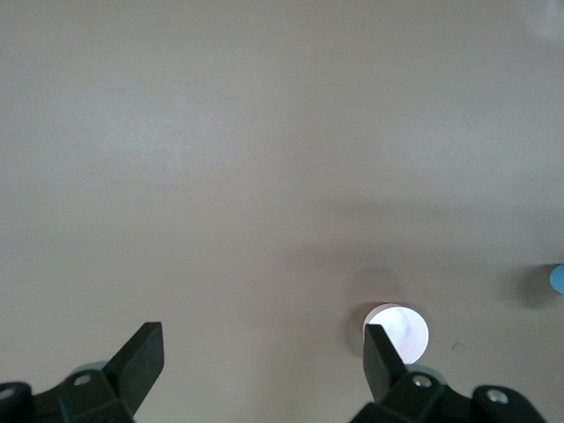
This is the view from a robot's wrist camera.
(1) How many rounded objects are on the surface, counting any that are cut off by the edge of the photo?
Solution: Two objects
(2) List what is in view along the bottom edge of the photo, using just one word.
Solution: Gripper
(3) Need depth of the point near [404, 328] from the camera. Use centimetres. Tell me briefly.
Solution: The camera is 63.4 cm from the point near [404, 328].
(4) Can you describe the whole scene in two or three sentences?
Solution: Two black gripper fingers reach in from the bottom of the view over a plain, pale greyish surface. A round white object sits by the tip of the right finger, and a blue object with a rounded edge is partly cut off at the right side. The rest of the surface is mostly empty, with soft shadows and reflections.
